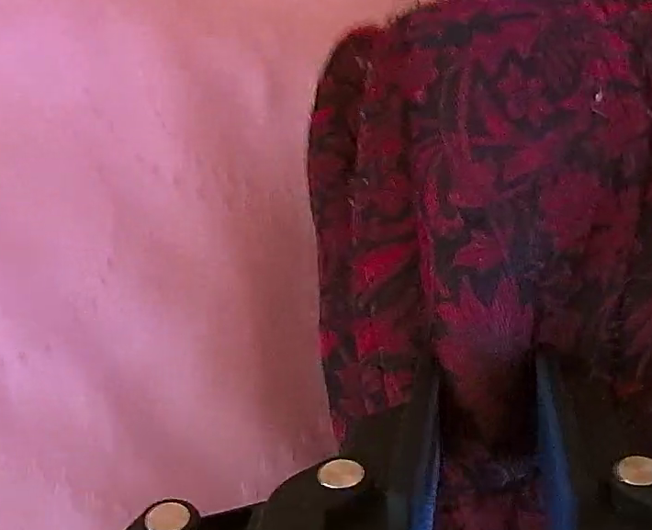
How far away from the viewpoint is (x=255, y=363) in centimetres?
17.1

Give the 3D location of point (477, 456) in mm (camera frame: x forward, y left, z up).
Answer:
(111, -30, -41)

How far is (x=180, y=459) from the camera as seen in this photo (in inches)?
5.95

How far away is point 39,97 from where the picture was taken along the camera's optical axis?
200 mm

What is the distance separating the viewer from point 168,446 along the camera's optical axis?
152mm

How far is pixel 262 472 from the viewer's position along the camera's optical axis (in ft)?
0.506

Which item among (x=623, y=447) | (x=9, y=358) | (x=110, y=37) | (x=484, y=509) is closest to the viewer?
(x=623, y=447)

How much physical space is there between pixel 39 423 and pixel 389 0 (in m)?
0.270

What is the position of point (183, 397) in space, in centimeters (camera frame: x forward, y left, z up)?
(16.1, 4.3, -3.8)

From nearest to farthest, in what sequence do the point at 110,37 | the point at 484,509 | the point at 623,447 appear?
1. the point at 623,447
2. the point at 484,509
3. the point at 110,37

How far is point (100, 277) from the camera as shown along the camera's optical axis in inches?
6.77

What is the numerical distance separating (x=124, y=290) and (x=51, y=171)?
0.055 meters

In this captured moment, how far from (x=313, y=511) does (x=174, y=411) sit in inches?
3.74

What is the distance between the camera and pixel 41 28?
219 mm

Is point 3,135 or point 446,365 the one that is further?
point 3,135

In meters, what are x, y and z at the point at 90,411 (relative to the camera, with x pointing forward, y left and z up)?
(0.151, 0.070, -0.042)

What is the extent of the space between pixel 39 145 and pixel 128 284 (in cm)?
6.8

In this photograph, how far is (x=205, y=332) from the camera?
17.2 centimetres

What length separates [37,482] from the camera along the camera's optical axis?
0.136 metres

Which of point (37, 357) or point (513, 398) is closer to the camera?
point (513, 398)

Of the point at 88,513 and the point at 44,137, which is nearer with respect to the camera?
the point at 88,513

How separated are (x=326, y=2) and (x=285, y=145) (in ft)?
0.356

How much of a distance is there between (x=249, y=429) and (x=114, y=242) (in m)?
0.074
